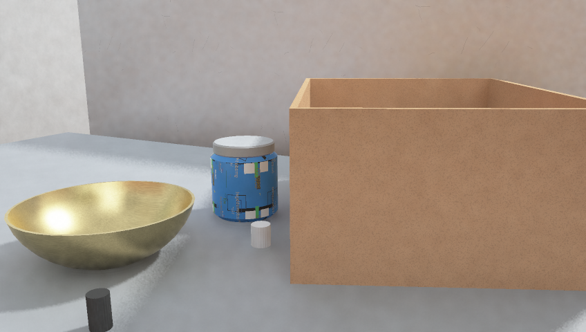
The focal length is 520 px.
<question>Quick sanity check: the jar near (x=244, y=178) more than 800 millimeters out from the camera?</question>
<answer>No.</answer>
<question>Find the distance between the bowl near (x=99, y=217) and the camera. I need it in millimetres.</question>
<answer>It's 633 millimeters away.</answer>
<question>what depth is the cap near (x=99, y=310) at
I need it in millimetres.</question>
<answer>Looks like 414 millimeters.</answer>
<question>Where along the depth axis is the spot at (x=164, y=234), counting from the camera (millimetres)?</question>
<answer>Estimated at 520 millimeters.</answer>
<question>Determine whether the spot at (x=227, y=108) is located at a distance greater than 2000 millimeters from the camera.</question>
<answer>No.</answer>
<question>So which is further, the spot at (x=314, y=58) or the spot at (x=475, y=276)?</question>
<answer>The spot at (x=314, y=58), it's more distant.</answer>
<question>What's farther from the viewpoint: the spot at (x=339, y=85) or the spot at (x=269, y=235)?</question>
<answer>The spot at (x=339, y=85) sits farther back.</answer>
